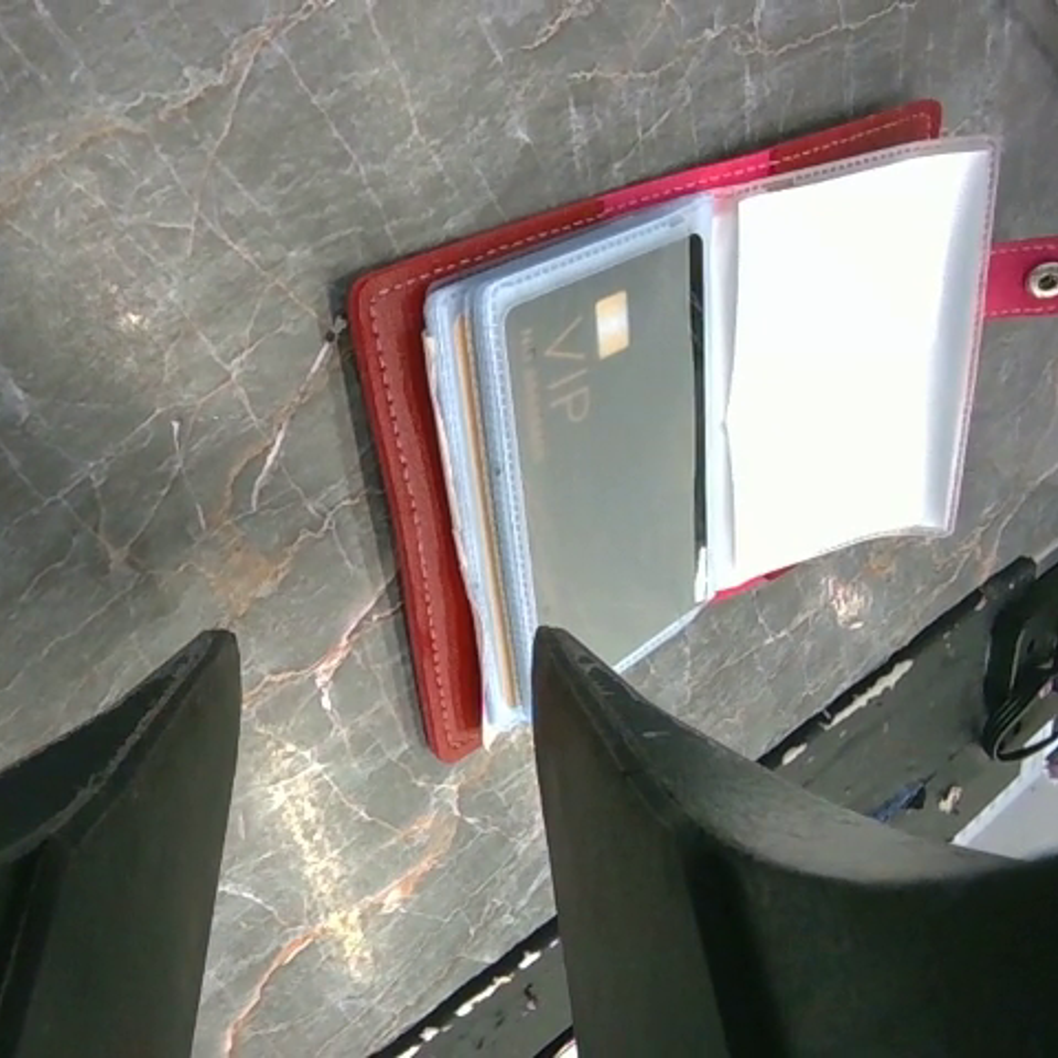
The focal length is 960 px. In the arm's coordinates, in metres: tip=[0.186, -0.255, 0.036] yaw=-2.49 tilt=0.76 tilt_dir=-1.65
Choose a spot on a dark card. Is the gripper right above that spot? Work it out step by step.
Dark card: pixel (609, 331)
Where the gripper would land: (297, 591)
Gap right in the picture ~ 0.058 m
Gap up in the picture ~ 0.044 m
Picture right, in the arm's axes = (cos(yaw), sin(yaw)) = (cos(-2.49), sin(-2.49)) = (-0.795, -0.606)
Picture up, in the arm's axes = (-sin(yaw), cos(yaw)) = (0.606, -0.795)
Move = gap right * picture right + gap up * picture up = 0.058 * (-0.795, -0.606) + 0.044 * (0.606, -0.795) = (-0.019, -0.070) m
Target = tip + move = (0.186, -0.255) + (-0.019, -0.070) = (0.167, -0.325) m
Distance to move = sqrt((-0.019)**2 + (-0.070)**2) = 0.073 m
Lined up (within 0.02 m)? 0.073 >= 0.02, so no
